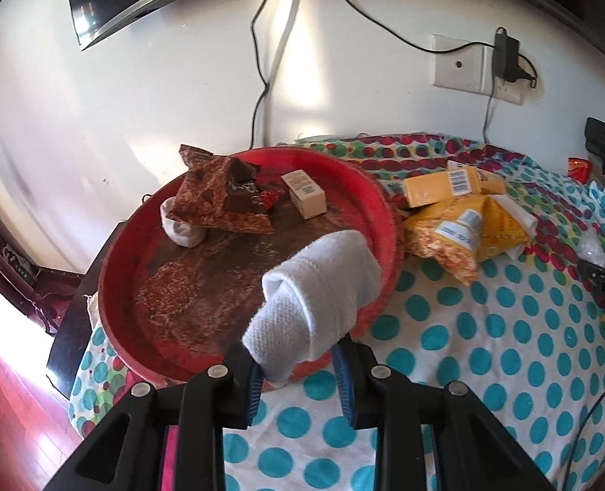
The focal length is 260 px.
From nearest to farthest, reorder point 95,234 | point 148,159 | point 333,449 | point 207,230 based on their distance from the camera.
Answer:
point 333,449, point 207,230, point 148,159, point 95,234

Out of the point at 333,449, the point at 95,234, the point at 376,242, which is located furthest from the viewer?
the point at 95,234

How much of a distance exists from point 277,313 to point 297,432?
0.122 metres

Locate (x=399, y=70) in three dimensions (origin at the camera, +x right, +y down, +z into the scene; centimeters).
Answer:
(14.1, -25.6, 29.5)

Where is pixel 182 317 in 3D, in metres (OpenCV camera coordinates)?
(-0.114, 0.068, 0.222)

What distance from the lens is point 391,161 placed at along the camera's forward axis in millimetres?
361

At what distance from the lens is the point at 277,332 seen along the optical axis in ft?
0.279

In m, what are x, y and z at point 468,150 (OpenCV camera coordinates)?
(0.282, -0.163, 0.352)

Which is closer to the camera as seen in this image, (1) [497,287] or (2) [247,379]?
(2) [247,379]

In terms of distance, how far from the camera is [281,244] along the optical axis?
0.270 m

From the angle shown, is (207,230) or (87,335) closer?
(207,230)

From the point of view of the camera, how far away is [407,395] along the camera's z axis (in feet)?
0.202

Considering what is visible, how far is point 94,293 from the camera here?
1.469 ft

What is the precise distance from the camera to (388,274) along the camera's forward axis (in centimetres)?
18.5

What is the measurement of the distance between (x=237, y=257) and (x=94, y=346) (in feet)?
0.661

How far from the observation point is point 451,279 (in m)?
0.213

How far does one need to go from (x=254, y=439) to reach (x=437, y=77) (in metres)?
0.472

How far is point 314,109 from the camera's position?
0.368m

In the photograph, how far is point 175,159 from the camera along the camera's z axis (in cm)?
46.3

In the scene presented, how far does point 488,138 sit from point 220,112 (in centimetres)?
46.6

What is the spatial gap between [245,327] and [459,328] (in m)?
0.183

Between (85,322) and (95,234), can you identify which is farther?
(95,234)

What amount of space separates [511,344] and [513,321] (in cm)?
2.5
